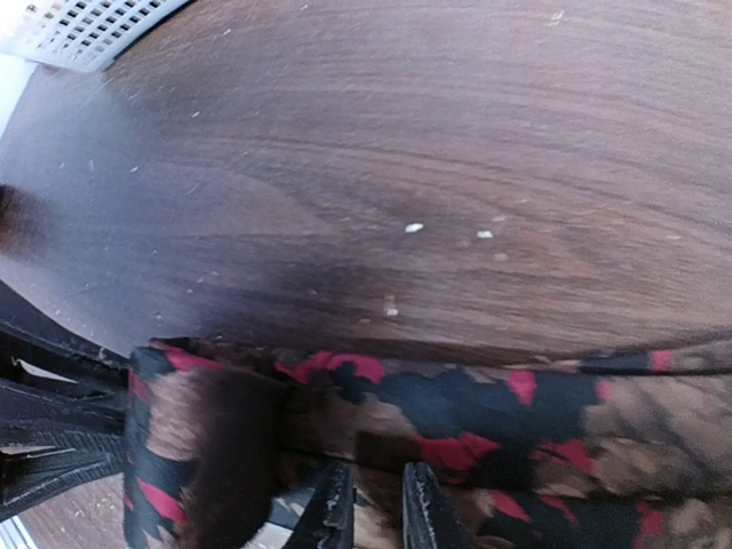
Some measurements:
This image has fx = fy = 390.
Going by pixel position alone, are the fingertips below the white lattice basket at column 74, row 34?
Yes

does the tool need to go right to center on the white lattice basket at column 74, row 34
No

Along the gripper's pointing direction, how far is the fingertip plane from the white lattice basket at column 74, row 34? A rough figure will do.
Roughly 17 cm

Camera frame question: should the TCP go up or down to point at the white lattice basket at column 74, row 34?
Up

